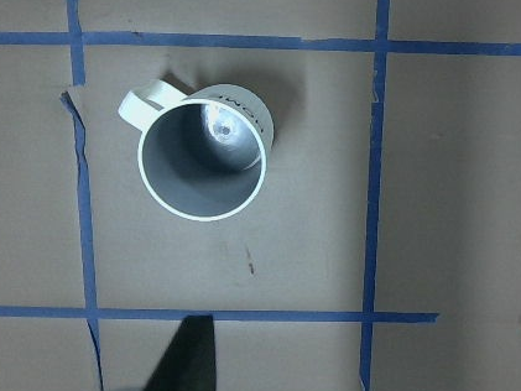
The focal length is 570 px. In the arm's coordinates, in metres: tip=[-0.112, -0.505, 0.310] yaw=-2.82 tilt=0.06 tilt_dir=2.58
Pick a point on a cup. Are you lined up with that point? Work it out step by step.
Cup: pixel (204, 156)
Going straight down, the gripper lands at: (345, 134)
Error right in the image ≈ -0.114 m
Error up in the image ≈ -0.015 m
Image right, in the arm's axes = (cos(yaw), sin(yaw)) = (cos(-2.82), sin(-2.82)) = (-0.949, -0.316)
Image up, in the arm's axes = (-sin(yaw), cos(yaw)) = (0.316, -0.949)
Move = error right × image right + error up × image up = -0.114 × (-0.949, -0.316) + (-0.015) × (0.316, -0.949) = (0.103, 0.050) m
New position = tip + move = (-0.112, -0.505) + (0.103, 0.050) = (-0.009, -0.455) m
Distance to move = √(0.103² + 0.050²) = 0.114 m
Lined up (within 0.02 m)? 0.114 ≥ 0.02, so no
